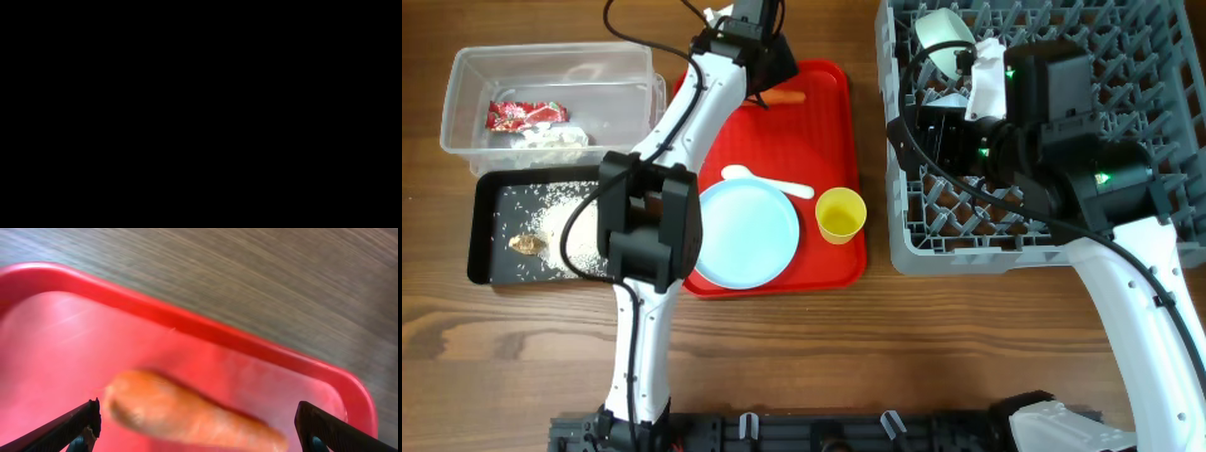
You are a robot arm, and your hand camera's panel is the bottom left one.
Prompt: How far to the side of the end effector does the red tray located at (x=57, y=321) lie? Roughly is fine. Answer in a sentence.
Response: Centering the tool tip on the red tray located at (x=57, y=321) calls for a sideways translation of 95 millimeters to the left.

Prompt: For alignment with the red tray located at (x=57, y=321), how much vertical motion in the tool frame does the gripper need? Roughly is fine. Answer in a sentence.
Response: Relative to where the jaws point in the wrist view, the red tray located at (x=57, y=321) is 25 millimeters up.

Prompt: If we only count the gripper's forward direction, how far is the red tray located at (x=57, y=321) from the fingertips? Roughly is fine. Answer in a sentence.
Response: The approach depth from the fingertips to the red tray located at (x=57, y=321) is about 55 millimeters.

